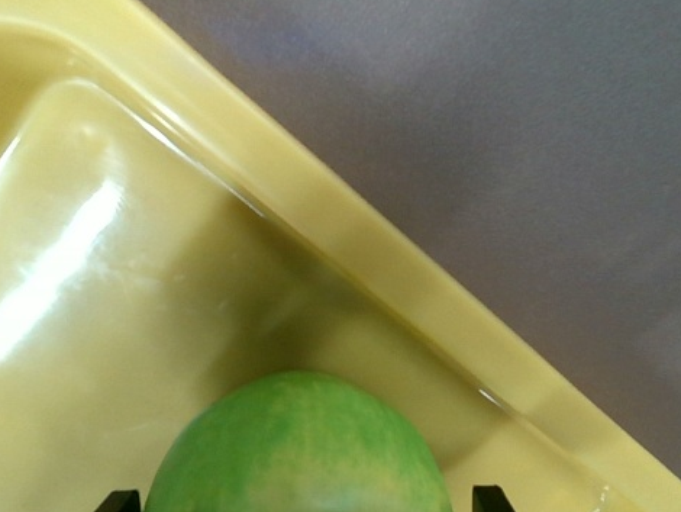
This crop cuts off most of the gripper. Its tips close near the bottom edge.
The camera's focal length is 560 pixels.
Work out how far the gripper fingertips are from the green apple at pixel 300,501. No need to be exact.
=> 5 cm
